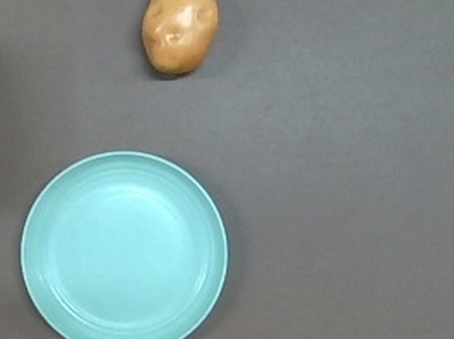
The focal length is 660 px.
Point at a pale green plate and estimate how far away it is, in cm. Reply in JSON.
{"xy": [122, 235], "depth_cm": 64.6}
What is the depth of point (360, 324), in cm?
65.7
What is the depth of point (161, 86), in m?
0.639
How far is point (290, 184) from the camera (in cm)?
64.4
